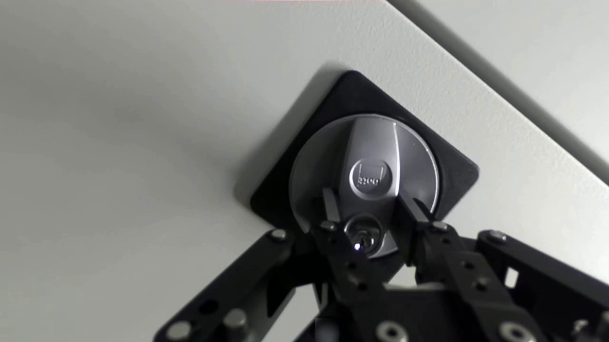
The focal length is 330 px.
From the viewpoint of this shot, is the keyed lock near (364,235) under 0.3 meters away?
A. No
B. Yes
B.
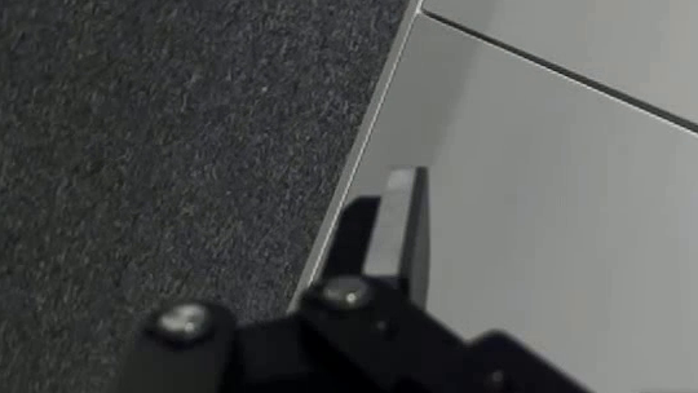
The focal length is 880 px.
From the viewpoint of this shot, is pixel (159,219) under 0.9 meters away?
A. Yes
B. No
B.
